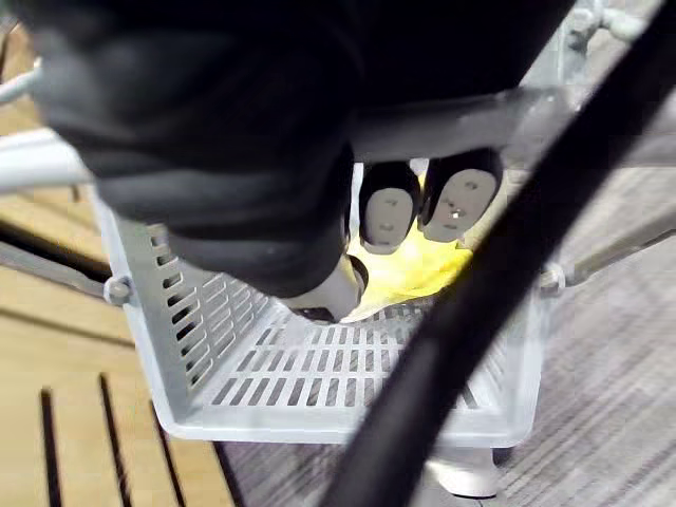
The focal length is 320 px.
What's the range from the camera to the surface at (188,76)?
The depth of the surface at (188,76) is 4.2 centimetres.
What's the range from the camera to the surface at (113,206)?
The depth of the surface at (113,206) is 6.1 centimetres.
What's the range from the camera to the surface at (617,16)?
The depth of the surface at (617,16) is 15.8 centimetres.
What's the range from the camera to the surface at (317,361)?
The depth of the surface at (317,361) is 30.8 centimetres.
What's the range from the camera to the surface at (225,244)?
The depth of the surface at (225,244) is 6.8 centimetres.
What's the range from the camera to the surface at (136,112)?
The depth of the surface at (136,112) is 4.5 centimetres.
